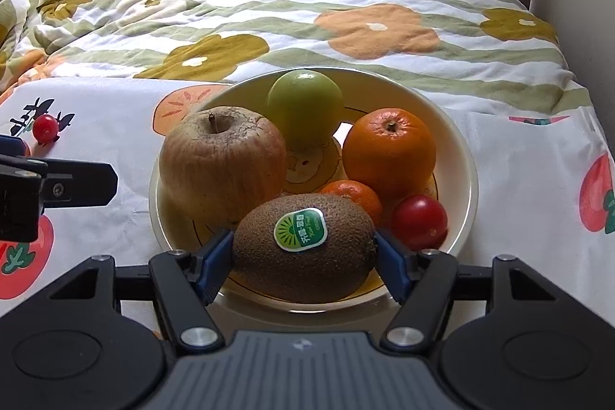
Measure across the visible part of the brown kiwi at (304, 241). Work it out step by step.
True span ≈ 4.0 cm
Edge pixels: (304, 194), (304, 303)
Span in pixels = 303 − 194 = 109 px
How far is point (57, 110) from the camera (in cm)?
33.0
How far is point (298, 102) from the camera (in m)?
0.22
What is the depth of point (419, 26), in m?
0.74
